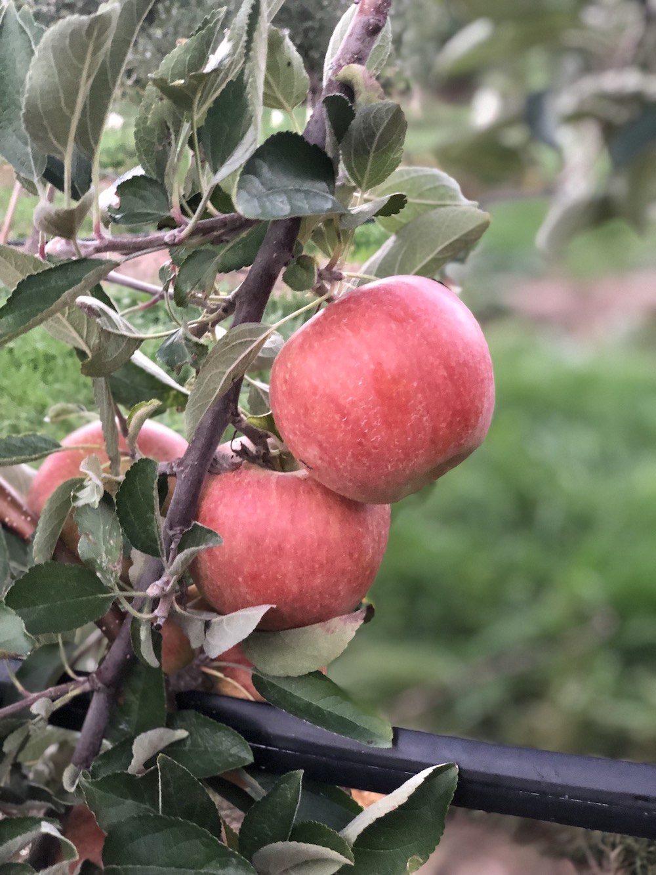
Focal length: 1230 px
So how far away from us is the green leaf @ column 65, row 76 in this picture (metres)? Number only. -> 0.41
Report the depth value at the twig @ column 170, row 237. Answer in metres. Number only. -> 0.43
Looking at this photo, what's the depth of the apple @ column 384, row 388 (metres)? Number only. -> 0.44
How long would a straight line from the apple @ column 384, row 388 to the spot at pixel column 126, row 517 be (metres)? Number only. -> 0.11
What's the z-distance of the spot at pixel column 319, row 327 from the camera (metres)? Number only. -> 0.45
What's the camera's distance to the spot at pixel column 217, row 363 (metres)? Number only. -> 0.44
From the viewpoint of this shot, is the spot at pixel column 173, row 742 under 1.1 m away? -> yes
